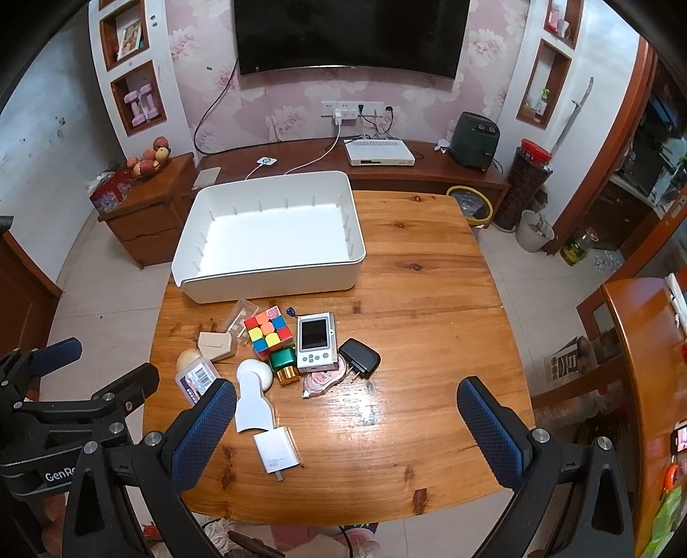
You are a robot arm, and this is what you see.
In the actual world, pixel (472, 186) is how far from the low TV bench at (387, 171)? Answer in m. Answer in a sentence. Going straight from pixel (472, 186) to the low TV bench at (387, 171) covers 0.479 m.
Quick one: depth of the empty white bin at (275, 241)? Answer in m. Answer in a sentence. The empty white bin at (275, 241) lies at roughly 0.489 m from the camera.
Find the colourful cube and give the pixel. (267, 329)
